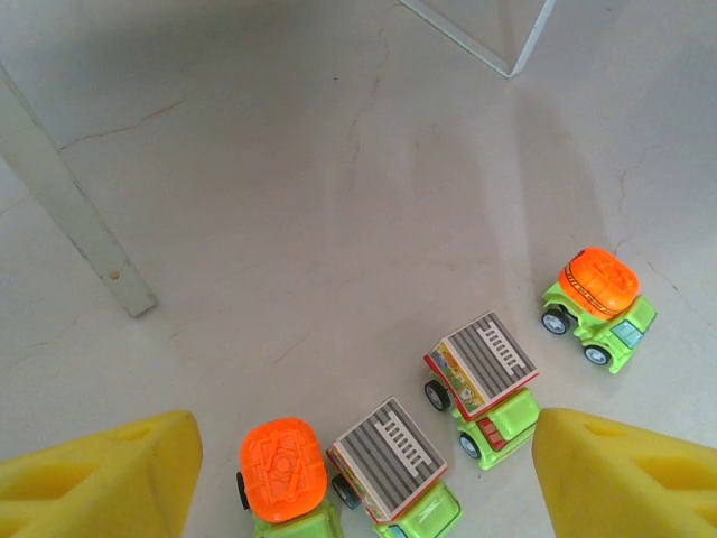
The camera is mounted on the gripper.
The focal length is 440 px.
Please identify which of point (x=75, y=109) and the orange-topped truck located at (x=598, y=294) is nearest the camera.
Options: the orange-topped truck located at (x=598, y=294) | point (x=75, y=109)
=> the orange-topped truck located at (x=598, y=294)
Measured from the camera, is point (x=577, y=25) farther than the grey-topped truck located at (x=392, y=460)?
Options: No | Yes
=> Yes
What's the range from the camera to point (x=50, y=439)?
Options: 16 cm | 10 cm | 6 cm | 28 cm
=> 16 cm
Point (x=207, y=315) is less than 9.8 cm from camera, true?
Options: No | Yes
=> No
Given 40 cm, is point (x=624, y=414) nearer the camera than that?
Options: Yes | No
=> Yes
